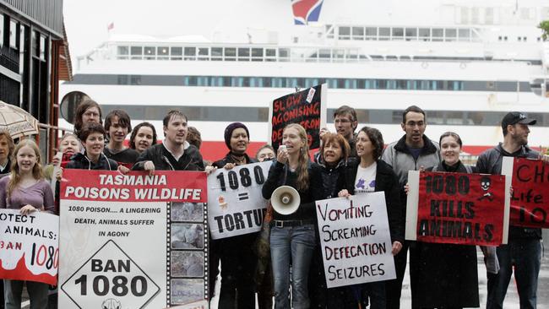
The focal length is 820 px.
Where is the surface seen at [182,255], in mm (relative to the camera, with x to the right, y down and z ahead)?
(-752, 828, 6719)

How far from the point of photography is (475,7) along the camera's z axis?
212ft

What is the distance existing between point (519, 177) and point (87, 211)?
3675mm

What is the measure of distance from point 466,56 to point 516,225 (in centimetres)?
5452

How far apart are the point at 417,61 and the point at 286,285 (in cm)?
5199

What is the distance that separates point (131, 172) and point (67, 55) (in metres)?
20.4

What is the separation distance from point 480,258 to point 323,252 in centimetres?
881

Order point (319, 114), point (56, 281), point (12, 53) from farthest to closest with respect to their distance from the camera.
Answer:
point (12, 53) > point (319, 114) > point (56, 281)

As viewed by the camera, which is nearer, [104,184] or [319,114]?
[104,184]

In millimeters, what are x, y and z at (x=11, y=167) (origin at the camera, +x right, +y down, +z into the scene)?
(-2198, 109, 6840)

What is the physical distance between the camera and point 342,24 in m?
60.8

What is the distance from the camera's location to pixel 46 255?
6.61 metres

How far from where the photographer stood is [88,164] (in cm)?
697

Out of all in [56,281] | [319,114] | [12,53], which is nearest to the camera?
[56,281]

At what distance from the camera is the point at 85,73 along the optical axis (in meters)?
57.8

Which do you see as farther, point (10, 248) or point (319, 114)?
point (319, 114)

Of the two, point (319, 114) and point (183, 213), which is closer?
point (183, 213)

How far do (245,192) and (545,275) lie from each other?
643cm

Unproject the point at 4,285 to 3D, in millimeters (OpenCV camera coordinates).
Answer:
(-2226, 1084, 6754)

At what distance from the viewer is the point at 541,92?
5903 cm

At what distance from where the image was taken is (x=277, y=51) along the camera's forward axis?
189ft

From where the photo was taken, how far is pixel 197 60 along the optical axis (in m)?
57.8

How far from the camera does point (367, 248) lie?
6895 mm
